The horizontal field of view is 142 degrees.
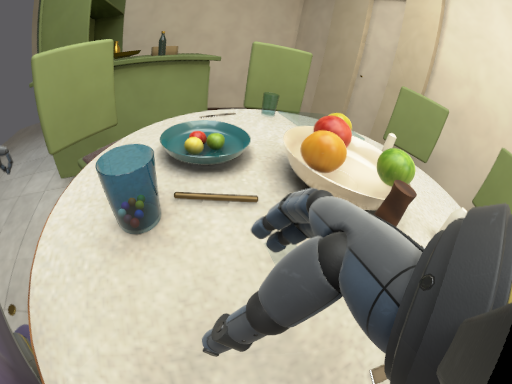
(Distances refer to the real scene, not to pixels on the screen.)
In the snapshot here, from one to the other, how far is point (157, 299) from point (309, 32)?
11.821 ft

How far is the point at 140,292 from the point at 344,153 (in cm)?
43.4

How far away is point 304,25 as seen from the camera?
8.304ft

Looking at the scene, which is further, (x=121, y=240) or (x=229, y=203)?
(x=229, y=203)

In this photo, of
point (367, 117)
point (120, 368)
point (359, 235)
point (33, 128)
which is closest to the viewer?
point (359, 235)

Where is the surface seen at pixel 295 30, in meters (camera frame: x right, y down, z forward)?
(0.663, -2.710, 2.688)

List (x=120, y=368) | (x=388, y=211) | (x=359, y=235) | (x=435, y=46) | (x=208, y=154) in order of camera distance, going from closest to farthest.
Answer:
(x=359, y=235)
(x=120, y=368)
(x=388, y=211)
(x=208, y=154)
(x=435, y=46)

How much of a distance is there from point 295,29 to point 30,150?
4.618 m

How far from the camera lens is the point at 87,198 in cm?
35.9

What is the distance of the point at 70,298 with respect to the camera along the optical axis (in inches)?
7.62

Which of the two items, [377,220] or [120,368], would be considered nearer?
[377,220]

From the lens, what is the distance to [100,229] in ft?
1.012

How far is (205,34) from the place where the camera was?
231.6 cm

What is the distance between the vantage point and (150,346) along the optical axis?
18.6 centimetres

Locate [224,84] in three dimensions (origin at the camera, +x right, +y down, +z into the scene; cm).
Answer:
(-49.8, -169.9, 294.3)

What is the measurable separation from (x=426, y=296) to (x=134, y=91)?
182.8cm

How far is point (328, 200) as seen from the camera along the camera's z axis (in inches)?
3.83

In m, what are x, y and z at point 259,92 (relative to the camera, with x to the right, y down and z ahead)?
(0.022, -0.636, 1.217)

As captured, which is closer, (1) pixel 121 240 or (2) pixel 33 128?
(1) pixel 121 240

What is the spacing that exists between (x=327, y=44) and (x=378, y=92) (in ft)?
3.409

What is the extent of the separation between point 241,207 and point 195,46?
3.018 metres

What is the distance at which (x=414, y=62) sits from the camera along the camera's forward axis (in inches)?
48.74

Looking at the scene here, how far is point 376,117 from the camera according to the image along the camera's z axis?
5.992 feet
